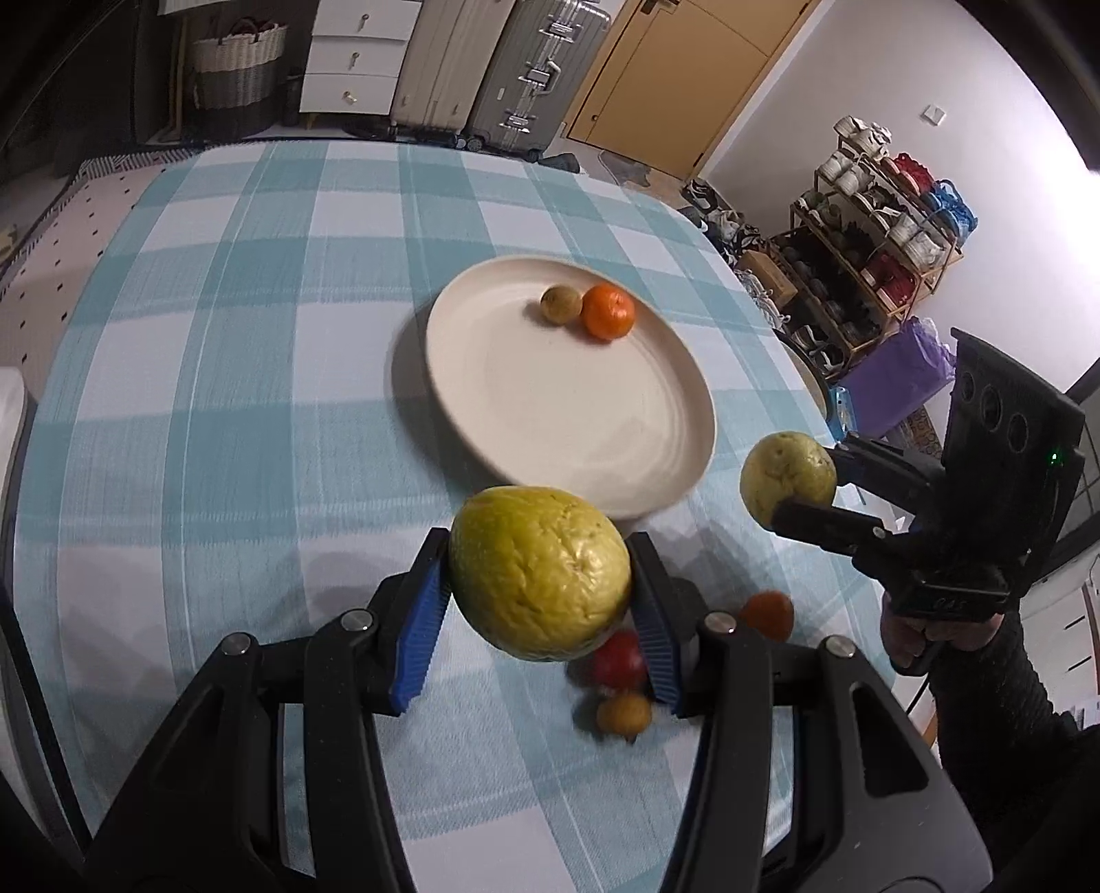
Could a parallel gripper set to 60 millimeters close around the olive-brown fruit at pixel (561,304)? (yes/no) yes
From where the camera stands, is the orange mandarin at pixel (607,313) or the teal-and-white checked table at pixel (221,385) closer? teal-and-white checked table
So which is further, the yellow fruit at pixel (540,572) or the cream plate at pixel (482,406)? cream plate
